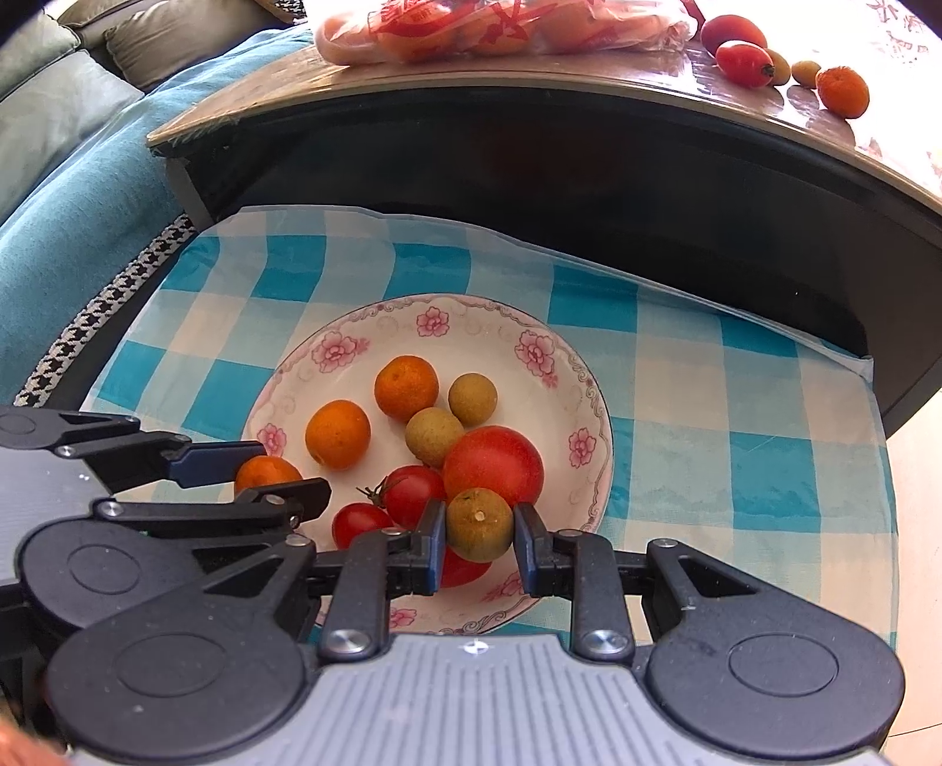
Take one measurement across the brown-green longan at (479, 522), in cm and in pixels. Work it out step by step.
Real size ~ 2.5 cm
Edges: (479, 488), (479, 564)
Size in pixels = 564 - 488 = 76 px
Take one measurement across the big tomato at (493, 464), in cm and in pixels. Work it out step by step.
Real size ~ 4.3 cm
Edges: (444, 460), (544, 470)
Size in pixels = sqrt((544 - 444)**2 + (470 - 460)**2) = 100 px
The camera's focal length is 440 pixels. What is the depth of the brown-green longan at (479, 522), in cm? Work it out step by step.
Depth = focal length * real size / size in pixels = 440 * 2.5 / 76 = 14.5 cm
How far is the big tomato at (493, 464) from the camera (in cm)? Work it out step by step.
Depth = focal length * real size / size in pixels = 440 * 4.3 / 100 = 18.9 cm
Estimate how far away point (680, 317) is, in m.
0.253
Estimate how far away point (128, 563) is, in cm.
7.5
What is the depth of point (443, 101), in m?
0.179
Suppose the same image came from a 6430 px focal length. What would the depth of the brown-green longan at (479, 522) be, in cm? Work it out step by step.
Depth = focal length * real size / size in pixels = 6430 * 2.5 / 76 = 211.5 cm
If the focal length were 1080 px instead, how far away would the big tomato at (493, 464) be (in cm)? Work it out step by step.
Depth = focal length * real size / size in pixels = 1080 * 4.3 / 100 = 46.4 cm
